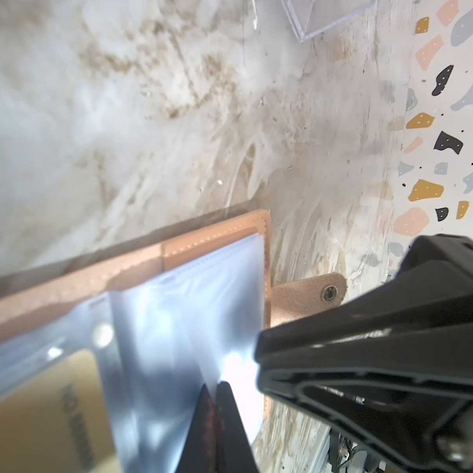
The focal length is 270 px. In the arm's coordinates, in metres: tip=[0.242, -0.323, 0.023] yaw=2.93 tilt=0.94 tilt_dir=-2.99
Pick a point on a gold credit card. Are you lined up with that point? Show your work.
Gold credit card: at (45, 429)
Going straight down, the gripper lands at: (196, 385)
Error right in the picture ~ -0.051 m
Error up in the picture ~ 0.022 m (measured in the arm's xy plane; from this camera angle, the point appears below the landing spot)
Picture right, in the arm's axes = (cos(yaw), sin(yaw)) = (cos(2.93), sin(2.93)) = (-0.978, 0.210)
Picture up, in the arm's axes = (-sin(yaw), cos(yaw)) = (-0.210, -0.978)
Move = error right * picture right + error up * picture up = -0.051 * (-0.978, 0.210) + 0.022 * (-0.210, -0.978) = (0.045, -0.032) m
Target = tip + move = (0.242, -0.323) + (0.045, -0.032) = (0.287, -0.355) m
Length of the move = sqrt(0.045**2 + (-0.032)**2) = 0.055 m
Lined up (within 0.02 m)? 0.055 >= 0.02, so no
